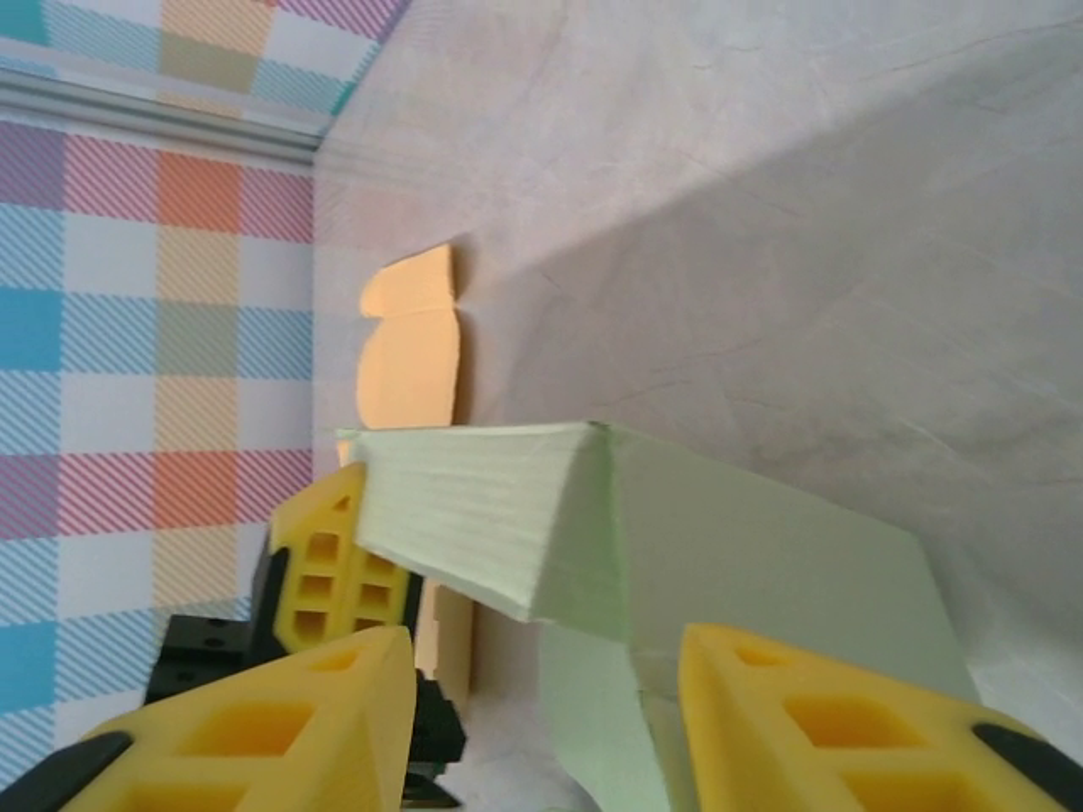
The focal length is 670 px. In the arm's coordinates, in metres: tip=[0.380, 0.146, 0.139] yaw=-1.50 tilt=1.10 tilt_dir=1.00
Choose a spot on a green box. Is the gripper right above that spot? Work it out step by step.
Green box: pixel (711, 525)
Spot straight below the gripper: (671, 635)
Offset right in the image: about -0.011 m (measured in the arm's xy plane; from this camera angle, the point appears right of the landing spot)
Offset up in the image: about 0.016 m
Image right, in the arm's axes = (cos(yaw), sin(yaw)) = (cos(-1.50), sin(-1.50)) = (0.071, -0.997)
Image up, in the arm's axes = (-sin(yaw), cos(yaw)) = (0.997, 0.071)
Move = offset right * image right + offset up * image up = -0.011 * (0.071, -0.997) + 0.016 * (0.997, 0.071) = (0.015, 0.012) m
New position = tip + move = (0.380, 0.146) + (0.015, 0.012) = (0.395, 0.158) m
Distance to move = sqrt(0.015^2 + 0.012^2) = 0.019 m
Lined up (within 0.02 m)? 0.019 < 0.02, so yes
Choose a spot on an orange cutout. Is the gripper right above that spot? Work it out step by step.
Orange cutout: pixel (415, 345)
Spot straight below the gripper: (671, 635)
Offset right in the image: about -0.368 m
Offset up in the image: about 0.122 m
Image right, in the arm's axes = (cos(yaw), sin(yaw)) = (cos(-1.50), sin(-1.50)) = (0.071, -0.997)
Image up, in the arm's axes = (-sin(yaw), cos(yaw)) = (0.997, 0.071)
Move = offset right * image right + offset up * image up = -0.368 * (0.071, -0.997) + 0.122 * (0.997, 0.071) = (0.096, 0.376) m
New position = tip + move = (0.380, 0.146) + (0.096, 0.376) = (0.476, 0.522) m
Distance to move = sqrt(0.096^2 + 0.376^2) = 0.388 m
Lined up (within 0.02 m)? 0.388 >= 0.02, so no
